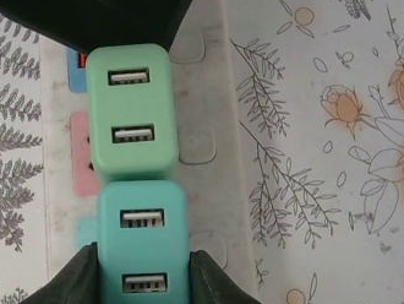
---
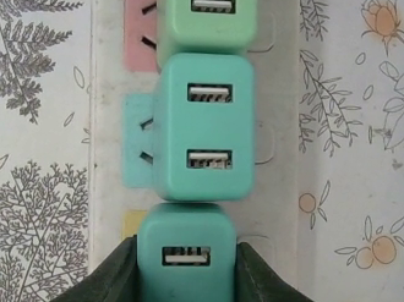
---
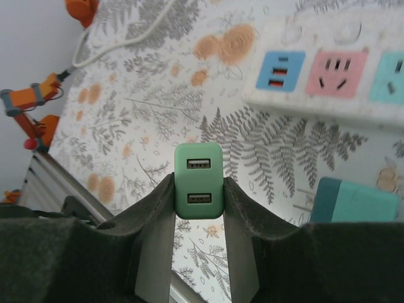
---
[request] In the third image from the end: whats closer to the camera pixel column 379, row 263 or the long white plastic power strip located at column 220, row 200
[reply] the long white plastic power strip located at column 220, row 200
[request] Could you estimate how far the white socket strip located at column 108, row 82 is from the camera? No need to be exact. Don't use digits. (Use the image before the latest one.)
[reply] one hundred seventy-four millimetres
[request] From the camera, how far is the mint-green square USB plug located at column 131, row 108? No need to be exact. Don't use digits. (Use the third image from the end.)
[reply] one hundred forty millimetres
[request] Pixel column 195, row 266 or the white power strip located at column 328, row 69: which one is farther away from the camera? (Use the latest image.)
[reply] pixel column 195, row 266
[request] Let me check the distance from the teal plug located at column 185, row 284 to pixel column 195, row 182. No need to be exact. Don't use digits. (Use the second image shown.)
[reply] twenty-seven millimetres
